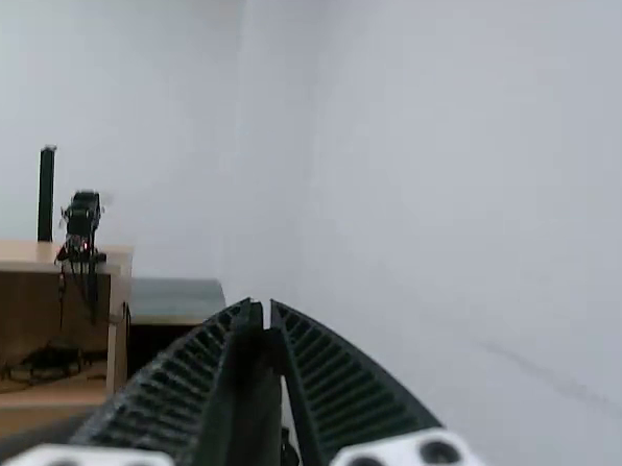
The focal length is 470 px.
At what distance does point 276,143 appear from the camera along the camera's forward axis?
129.2cm

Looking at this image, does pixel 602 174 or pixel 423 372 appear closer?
pixel 602 174

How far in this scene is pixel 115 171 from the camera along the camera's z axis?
4.752 ft

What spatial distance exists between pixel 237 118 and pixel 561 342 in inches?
45.39

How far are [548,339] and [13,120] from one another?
4.828 ft

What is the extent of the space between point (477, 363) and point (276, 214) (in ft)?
2.433

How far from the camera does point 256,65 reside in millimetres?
1373

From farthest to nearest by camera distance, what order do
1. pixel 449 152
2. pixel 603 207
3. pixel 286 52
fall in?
1. pixel 286 52
2. pixel 449 152
3. pixel 603 207

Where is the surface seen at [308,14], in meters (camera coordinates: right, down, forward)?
(-0.007, -0.541, 1.170)

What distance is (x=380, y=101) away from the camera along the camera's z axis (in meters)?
0.919

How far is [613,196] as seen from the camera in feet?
1.711

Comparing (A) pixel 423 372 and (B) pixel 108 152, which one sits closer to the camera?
(A) pixel 423 372

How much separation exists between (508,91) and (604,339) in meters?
0.334

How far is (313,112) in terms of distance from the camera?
116.2 cm

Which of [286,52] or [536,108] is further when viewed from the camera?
[286,52]

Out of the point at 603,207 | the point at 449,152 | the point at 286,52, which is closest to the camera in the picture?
the point at 603,207

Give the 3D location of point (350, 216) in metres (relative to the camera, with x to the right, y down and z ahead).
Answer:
(0.083, -0.035, 1.003)

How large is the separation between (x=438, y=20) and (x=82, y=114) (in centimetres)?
108.9

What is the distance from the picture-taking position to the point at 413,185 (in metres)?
0.820

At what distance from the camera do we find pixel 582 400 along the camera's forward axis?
54.0 cm

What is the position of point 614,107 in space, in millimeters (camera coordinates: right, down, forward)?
(328, -136, 523)

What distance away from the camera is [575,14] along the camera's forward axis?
1.851ft

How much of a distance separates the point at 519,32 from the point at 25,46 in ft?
4.383
